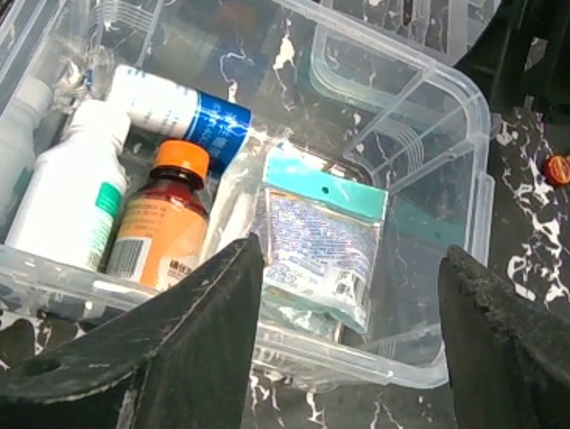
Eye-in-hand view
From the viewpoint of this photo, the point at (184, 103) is 35.2 cm away.
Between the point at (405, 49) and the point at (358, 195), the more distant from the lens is the point at (358, 195).
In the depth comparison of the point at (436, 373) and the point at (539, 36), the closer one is the point at (436, 373).
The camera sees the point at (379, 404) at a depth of 37.4 cm.
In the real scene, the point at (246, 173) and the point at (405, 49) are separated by 12.9 cm, point to point.
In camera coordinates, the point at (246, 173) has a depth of 38.0 cm.
